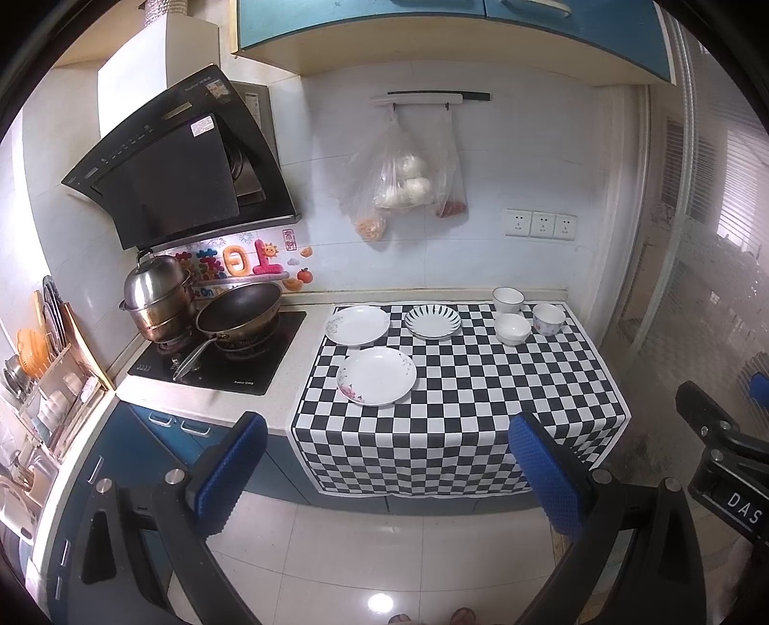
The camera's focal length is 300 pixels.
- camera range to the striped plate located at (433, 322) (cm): 102.0
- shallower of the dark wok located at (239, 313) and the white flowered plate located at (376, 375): white flowered plate
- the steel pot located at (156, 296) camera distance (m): 0.844
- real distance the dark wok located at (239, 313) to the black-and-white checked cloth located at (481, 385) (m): 0.880
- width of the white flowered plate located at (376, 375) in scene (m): 0.229
